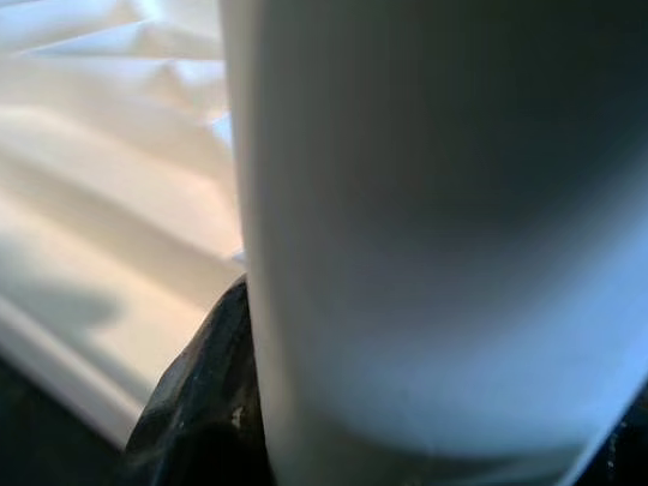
Length of the straight line joining the spot at 610,90 and the spot at 341,53, in centimeters?

2.3 cm

Estimate the true distance between the spot at 402,100 and the spot at 238,323. (in centimeters)

4.1 cm

depth of the spot at 402,100
(in centimeters)

4.4 cm

Any idea how far the spot at 367,103 is from the spot at 585,102, in centimeters?

1.9 cm

Is the spot at 238,323 or is the spot at 610,90 the farther one from the camera?

The spot at 238,323

What depth would a depth sensor at the camera report for the spot at 367,103, in centimeters?

4.5 cm

what depth is the spot at 585,102 at
(in centimeters)

4.0 cm

Estimate the camera's range to the spot at 341,53. (in centimeters)

4.1 cm

